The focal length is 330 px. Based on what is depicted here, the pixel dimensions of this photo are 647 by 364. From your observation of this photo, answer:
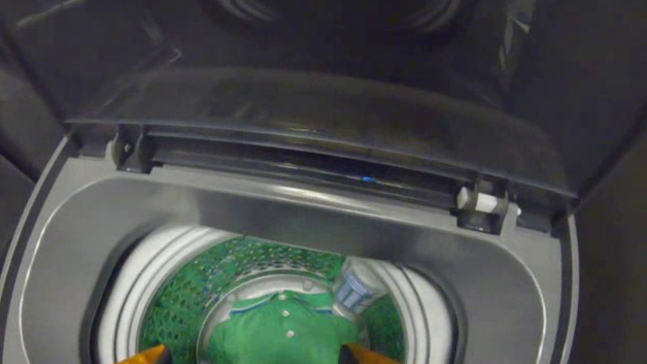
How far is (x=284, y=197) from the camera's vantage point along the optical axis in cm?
16.4

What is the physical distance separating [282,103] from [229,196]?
0.064 meters

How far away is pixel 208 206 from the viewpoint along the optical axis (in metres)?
0.181

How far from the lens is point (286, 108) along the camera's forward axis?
0.175 metres

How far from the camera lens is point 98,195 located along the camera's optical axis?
176mm

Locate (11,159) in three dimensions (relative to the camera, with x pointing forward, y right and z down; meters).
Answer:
(0.606, -0.836, -0.113)

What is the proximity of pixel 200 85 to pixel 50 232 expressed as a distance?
0.144 m

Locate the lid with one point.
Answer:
(313, 2)

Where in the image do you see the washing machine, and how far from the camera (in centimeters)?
[45,260], 15.2 centimeters

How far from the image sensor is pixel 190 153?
0.180 m

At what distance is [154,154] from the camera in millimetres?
178

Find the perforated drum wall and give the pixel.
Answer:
(179, 301)

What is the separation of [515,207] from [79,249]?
0.898ft

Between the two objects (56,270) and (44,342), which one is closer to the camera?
(44,342)

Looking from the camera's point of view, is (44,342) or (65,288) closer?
(44,342)

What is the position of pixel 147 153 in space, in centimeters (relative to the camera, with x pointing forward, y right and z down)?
(17.5, -10.1, -2.2)

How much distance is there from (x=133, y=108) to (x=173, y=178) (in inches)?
2.48

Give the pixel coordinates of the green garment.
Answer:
(277, 358)

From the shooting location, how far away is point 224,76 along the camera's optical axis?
0.164 metres

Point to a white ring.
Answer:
[134,291]

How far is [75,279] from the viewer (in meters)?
0.169
